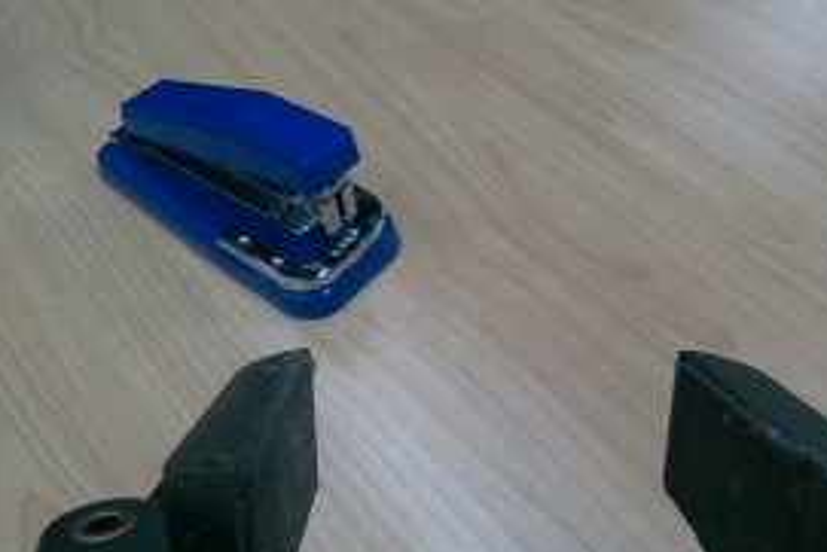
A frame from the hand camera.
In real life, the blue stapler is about 0.114 m long.
